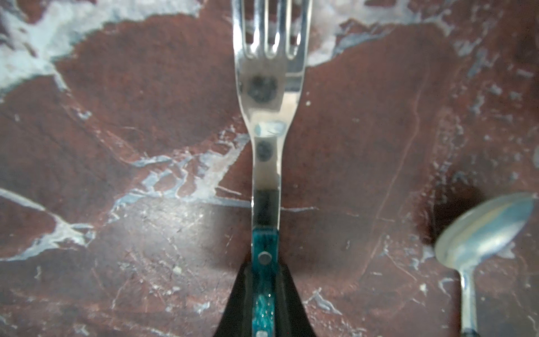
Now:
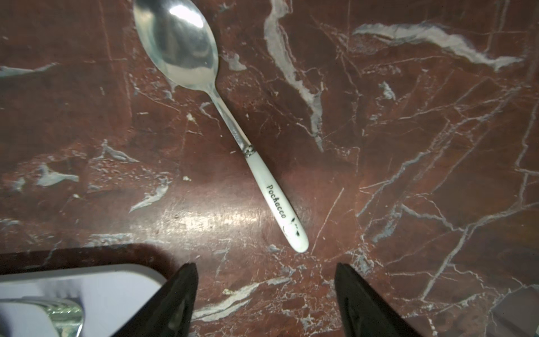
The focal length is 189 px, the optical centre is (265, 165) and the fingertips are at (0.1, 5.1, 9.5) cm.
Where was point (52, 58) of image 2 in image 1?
[313, 202]
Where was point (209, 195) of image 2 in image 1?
out of view
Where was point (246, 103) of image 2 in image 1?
[490, 288]
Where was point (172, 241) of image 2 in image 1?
out of view
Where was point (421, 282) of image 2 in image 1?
out of view
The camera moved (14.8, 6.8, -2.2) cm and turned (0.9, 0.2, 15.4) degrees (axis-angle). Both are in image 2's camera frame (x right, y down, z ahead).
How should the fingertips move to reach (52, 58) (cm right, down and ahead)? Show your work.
In image 1: (313, 202)
Lens distortion: small
Without the rotation = (313, 202) rotated by (-0.9, -0.2, -15.4) degrees = (321, 191)
Shift in x = 321 - 52 = 269 px
Pixels from centre = 321 - 265 = 56 px
Depth = (focal length * move right - pixels from centre * move ahead) / shift = (189 * 14.8 - 56 * (-2.2)) / 269 = (2797.2 - (-123.2)) / 269 = 2920.4 / 269 = 10.9 cm
Right of the camera ~ -12.3 cm
Down from the camera ~ -5.7 cm
From the fingertips = (right, down, depth) - fingertips = (-12.3, -5.7, 10.9) - (0.1, 5.1, 9.5) = (-12.4, -10.8, 1.4) cm
Between the fingers? no
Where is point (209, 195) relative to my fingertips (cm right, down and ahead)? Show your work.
In image 1: out of view, so can't triangulate
Depth by eye ~ 13.9 cm
Right of the camera ~ -4.1 cm
Down from the camera ~ 2.0 cm
From the fingertips = (right, down, depth) - fingertips = (-4.1, 2.0, 13.9) - (0.1, 5.1, 9.5) = (-4.2, -3.1, 4.4) cm
Between the fingers? no
